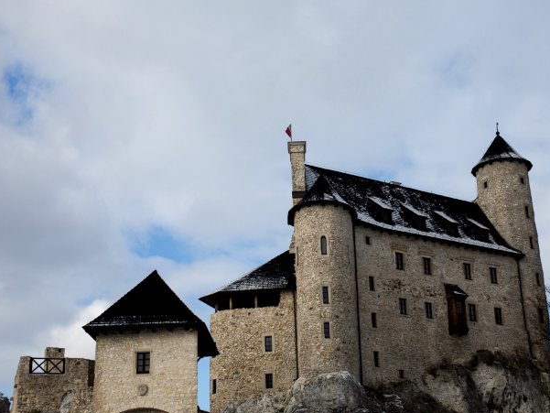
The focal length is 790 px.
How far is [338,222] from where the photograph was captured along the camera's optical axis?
4663cm

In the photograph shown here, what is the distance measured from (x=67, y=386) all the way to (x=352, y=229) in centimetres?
2350

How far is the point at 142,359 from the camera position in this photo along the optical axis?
94.9ft

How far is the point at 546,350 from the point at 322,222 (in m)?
19.5

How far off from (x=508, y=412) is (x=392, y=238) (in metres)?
13.2

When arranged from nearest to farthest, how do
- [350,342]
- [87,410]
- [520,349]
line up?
[87,410] → [350,342] → [520,349]

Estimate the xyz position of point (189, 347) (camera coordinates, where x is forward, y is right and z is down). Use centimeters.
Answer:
(2898, -308, 513)

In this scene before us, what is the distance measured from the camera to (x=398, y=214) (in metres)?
53.0

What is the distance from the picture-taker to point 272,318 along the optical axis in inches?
1841

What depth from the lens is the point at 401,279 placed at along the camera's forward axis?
163ft

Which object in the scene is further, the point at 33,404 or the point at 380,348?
the point at 380,348

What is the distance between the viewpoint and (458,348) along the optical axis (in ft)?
164

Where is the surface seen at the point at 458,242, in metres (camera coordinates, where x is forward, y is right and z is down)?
(52.99, 12.45, 2.44)

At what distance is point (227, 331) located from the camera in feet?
154

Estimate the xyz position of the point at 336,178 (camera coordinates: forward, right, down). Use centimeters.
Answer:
(5393, 421, -194)

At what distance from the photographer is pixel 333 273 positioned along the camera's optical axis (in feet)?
149

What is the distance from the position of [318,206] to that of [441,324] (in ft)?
37.8

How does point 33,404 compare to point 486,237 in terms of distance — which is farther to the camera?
point 486,237

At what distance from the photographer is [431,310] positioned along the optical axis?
164 ft

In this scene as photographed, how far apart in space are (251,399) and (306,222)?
10.7 metres

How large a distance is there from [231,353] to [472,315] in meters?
16.6

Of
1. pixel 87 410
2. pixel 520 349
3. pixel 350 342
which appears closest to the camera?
pixel 87 410
